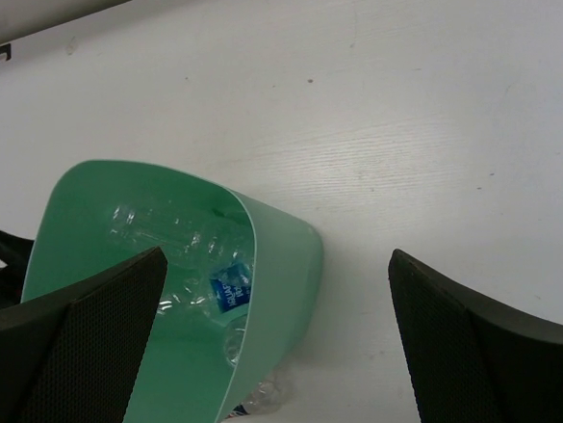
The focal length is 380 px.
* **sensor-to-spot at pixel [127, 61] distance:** 65 cm
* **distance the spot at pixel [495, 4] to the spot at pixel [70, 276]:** 58 cm
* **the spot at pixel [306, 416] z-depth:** 49 cm
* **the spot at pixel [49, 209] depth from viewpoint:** 33 cm
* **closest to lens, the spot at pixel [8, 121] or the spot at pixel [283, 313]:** The spot at pixel [283, 313]
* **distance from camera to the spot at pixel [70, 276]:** 36 cm
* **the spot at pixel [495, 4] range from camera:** 46 cm
